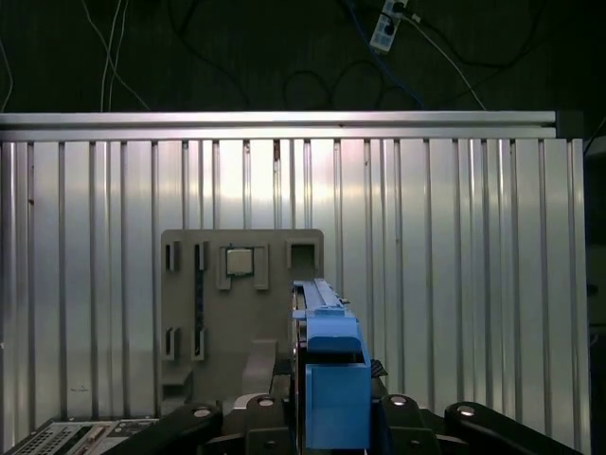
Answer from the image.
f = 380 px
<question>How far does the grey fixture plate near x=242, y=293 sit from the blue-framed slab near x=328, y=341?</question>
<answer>0.372 m.</answer>
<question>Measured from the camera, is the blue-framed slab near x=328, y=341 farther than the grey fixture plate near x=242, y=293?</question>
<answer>No.</answer>
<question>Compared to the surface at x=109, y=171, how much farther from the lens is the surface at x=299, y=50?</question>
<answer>0.848 m.</answer>
